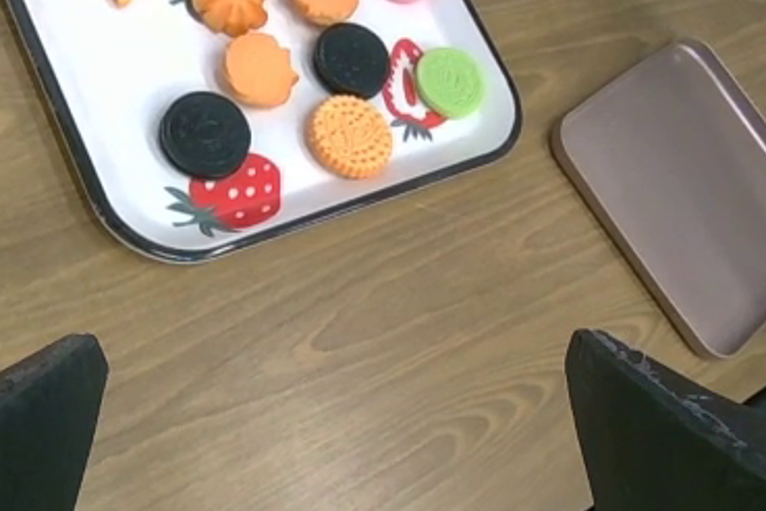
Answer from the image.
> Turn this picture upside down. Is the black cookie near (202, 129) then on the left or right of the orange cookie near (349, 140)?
right
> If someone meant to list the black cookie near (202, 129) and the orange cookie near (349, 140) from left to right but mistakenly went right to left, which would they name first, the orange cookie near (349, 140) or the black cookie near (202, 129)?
the orange cookie
